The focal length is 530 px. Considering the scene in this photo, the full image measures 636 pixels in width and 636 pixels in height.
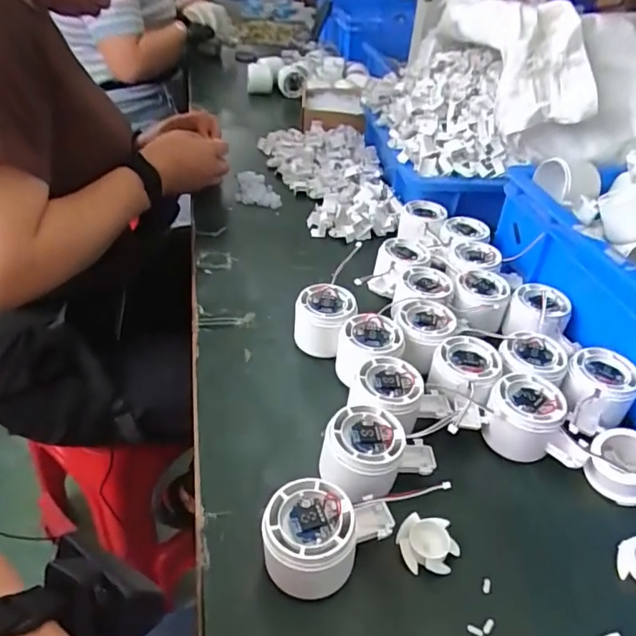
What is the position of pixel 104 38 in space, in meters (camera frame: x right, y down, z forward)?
(-0.437, -0.572, 1.090)

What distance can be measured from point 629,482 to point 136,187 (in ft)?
1.888

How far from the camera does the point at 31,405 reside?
677mm

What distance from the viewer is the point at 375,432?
0.385 metres

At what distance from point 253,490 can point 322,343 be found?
157mm

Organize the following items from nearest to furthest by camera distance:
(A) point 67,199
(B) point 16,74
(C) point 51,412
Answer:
(B) point 16,74, (A) point 67,199, (C) point 51,412

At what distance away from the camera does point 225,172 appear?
27.64 inches

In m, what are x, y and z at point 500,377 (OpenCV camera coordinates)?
(0.153, 0.050, 0.443)

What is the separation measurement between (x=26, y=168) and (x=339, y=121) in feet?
1.814

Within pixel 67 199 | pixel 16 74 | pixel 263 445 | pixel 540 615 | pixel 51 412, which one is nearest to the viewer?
pixel 540 615

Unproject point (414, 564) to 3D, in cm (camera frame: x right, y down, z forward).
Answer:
(6.5, 16.6, 35.6)

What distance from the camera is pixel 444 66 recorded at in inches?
30.70

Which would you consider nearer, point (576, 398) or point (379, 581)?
point (379, 581)

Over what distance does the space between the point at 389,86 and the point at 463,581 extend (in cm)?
73.4

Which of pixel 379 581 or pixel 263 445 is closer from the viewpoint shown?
pixel 379 581

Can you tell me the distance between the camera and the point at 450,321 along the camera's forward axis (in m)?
0.494

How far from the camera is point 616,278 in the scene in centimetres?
45.9

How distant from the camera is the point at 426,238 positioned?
645mm

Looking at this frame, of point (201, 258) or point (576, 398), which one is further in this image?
point (201, 258)

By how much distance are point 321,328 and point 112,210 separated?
1.034ft

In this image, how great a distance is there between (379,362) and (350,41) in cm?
120.9

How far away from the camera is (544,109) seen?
0.631 meters

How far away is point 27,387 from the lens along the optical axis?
0.667 meters
